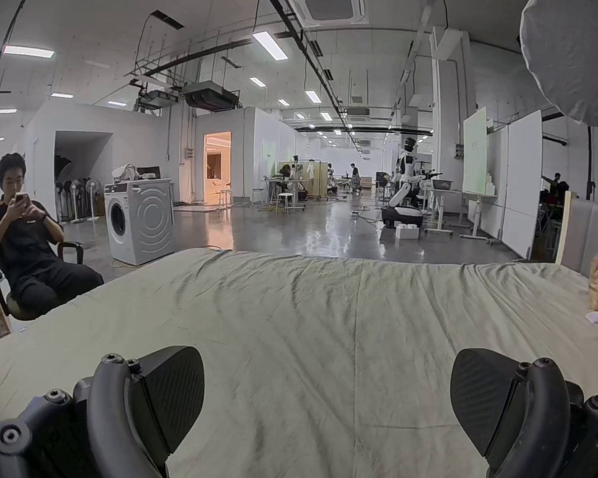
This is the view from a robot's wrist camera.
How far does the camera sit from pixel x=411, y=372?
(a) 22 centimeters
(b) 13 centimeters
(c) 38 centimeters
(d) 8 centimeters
(c) 38 centimeters
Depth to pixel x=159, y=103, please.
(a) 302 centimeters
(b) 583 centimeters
(b) 583 centimeters
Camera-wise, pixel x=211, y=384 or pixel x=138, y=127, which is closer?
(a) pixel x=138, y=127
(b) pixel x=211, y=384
(b) pixel x=211, y=384
